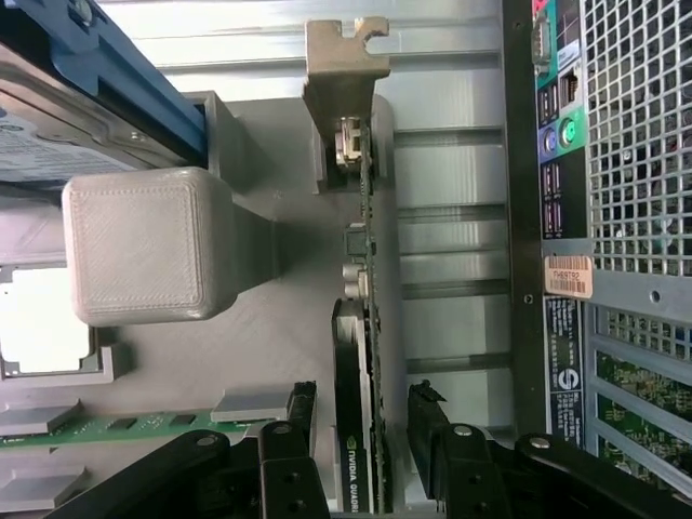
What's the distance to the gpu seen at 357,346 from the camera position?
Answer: 144 mm
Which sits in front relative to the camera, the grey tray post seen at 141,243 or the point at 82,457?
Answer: the grey tray post seen at 141,243
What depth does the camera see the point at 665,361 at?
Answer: 154 mm
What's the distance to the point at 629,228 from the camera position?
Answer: 147 mm
